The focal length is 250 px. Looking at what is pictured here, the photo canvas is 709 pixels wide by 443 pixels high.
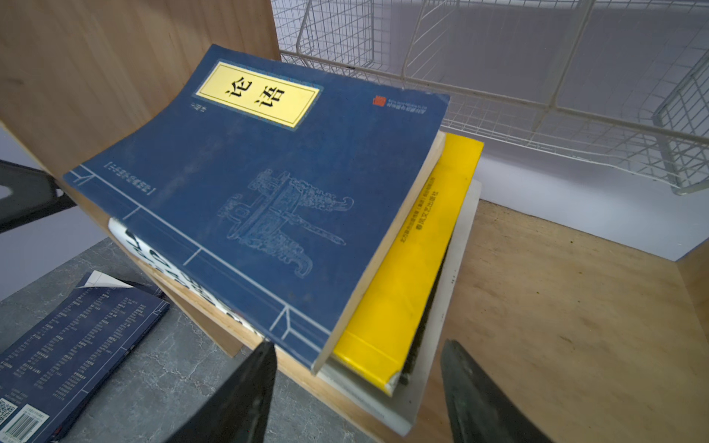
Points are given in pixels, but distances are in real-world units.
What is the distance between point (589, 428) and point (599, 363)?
37 mm

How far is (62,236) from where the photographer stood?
0.460m

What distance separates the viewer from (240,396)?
0.071 m

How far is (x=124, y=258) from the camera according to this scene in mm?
471

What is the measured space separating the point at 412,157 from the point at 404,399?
0.102m

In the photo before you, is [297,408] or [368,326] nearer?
[368,326]

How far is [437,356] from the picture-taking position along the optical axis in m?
0.153

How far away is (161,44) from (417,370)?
0.241 m

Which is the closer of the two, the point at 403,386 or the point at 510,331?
the point at 403,386

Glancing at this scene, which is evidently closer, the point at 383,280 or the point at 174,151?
the point at 383,280

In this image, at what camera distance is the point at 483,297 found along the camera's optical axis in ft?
0.580

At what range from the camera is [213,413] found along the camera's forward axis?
67mm

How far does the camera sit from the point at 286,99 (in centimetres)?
16.2

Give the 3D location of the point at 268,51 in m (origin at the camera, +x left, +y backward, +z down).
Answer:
(0.084, -0.243, -0.157)

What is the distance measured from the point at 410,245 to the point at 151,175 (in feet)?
0.504

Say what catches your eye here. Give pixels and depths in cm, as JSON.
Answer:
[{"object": "yellow book", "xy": [414, 275], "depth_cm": 11.2}, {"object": "navy book", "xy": [267, 191], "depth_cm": 13.3}]

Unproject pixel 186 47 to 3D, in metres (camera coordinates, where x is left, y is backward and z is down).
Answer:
(0.123, -0.181, -0.120)

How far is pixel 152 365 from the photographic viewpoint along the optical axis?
352mm
